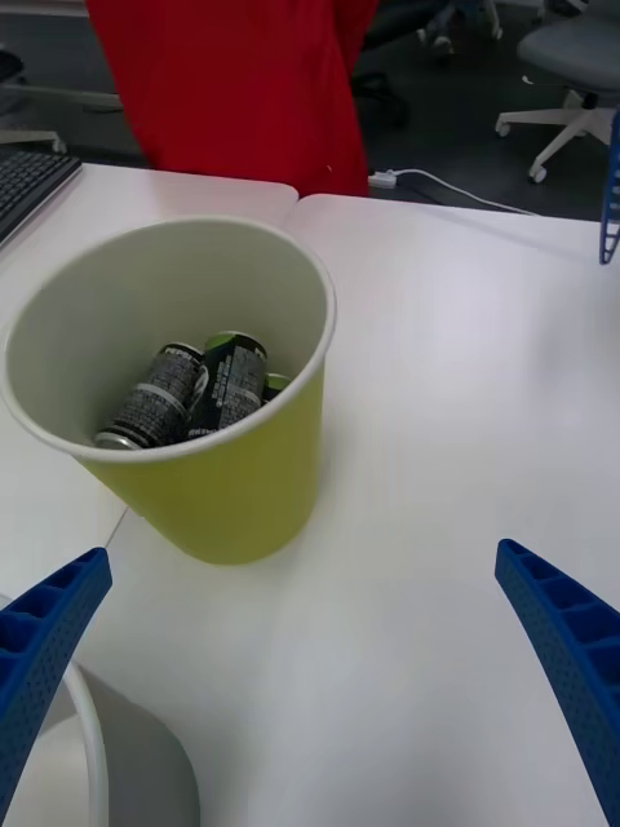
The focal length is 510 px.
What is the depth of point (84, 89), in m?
3.040
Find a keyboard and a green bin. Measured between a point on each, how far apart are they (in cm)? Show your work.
Keyboard: pixel (27, 182), depth ~ 85.6 cm
Green bin: pixel (225, 498), depth ~ 31.9 cm
Offset in the image plane ~ 61.8 cm
Depth offset = 85.6 - 31.9 = 53.7 cm
Straight-line distance = sqrt(offset in the image plane**2 + depth offset**2) = sqrt(61.8**2 + 53.7**2) = 81.9 cm
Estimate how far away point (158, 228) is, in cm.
37.2
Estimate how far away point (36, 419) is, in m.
0.292
